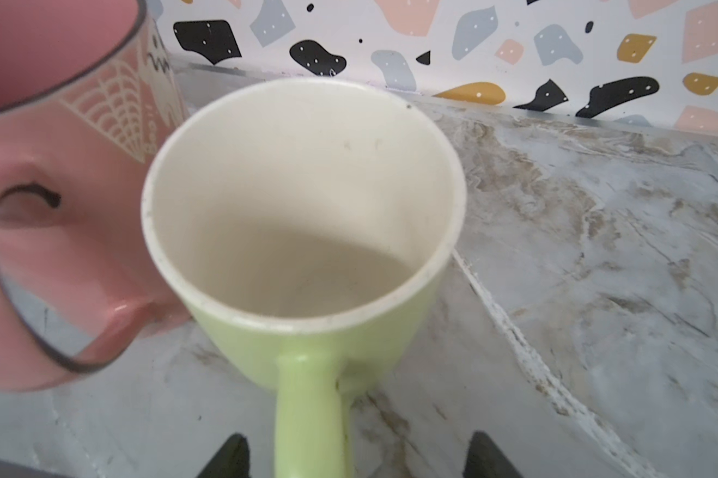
Sideways distance, fingertips to the light green mug? Tell me briefly.
Something like 0.8 centimeters left.
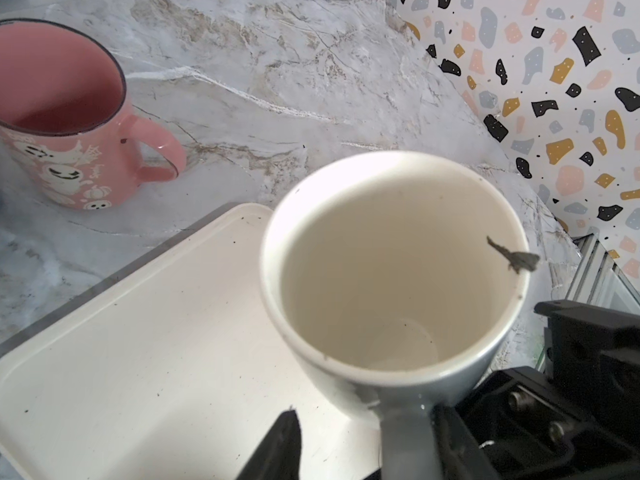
Sideways distance, fingertips to the pink mug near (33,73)? Tell me briefly.
Something like 24.1 centimeters left.
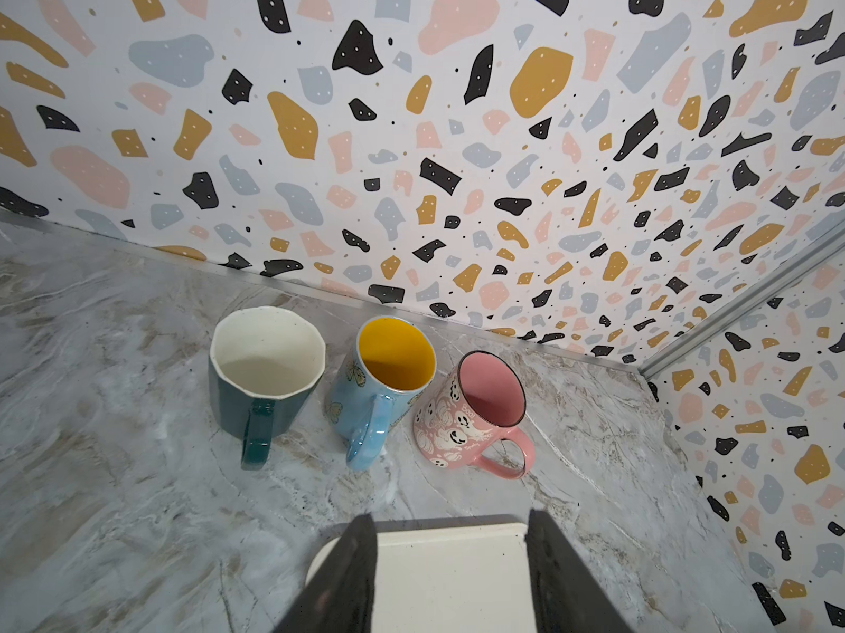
Sideways distance, fingertips to the pink mug near (472,416)? Tell me briefly.
Something like 2.2 centimeters right.
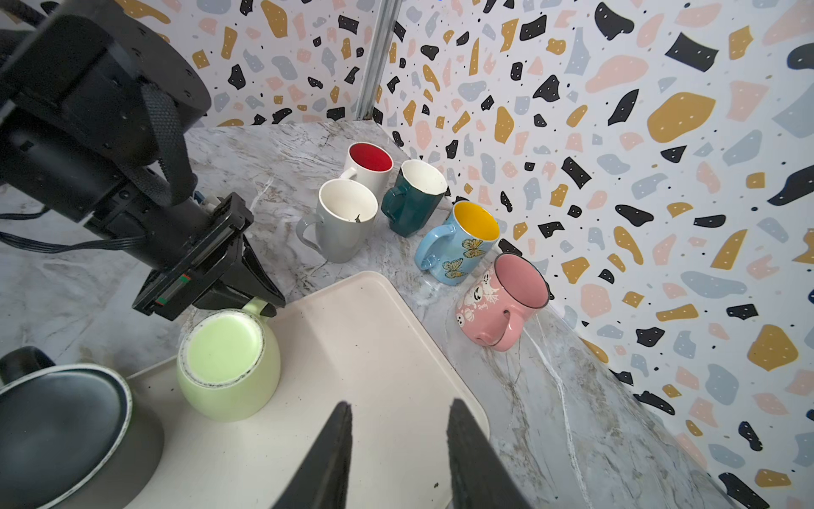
Sideways distance, fingertips to the tray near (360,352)? Tell me briefly.
Something like 4.8 centimeters left.
